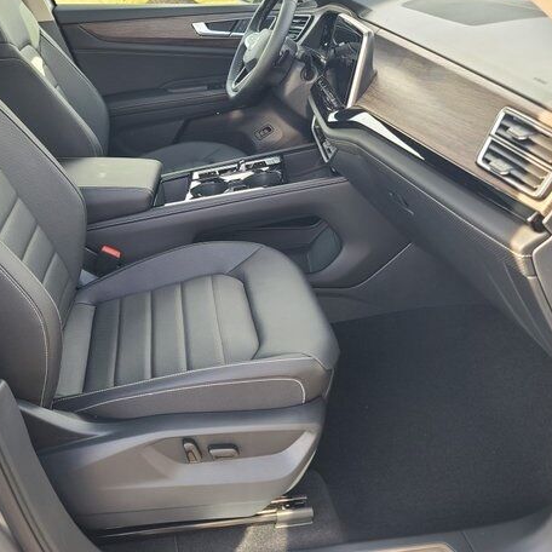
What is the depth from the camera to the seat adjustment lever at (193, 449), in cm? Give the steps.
Opposite edges: (187, 438), (196, 462)
Physical span across the line of sight ≈ 4.8 cm
Span in the image = √((196 − 187)² + (462 − 438)²) = 26 px
Focal length ≈ 560 px
Distance from the camera = focal length × physical span ÷ span in the image = 560 × 4.8 ÷ 26 = 103.4 cm
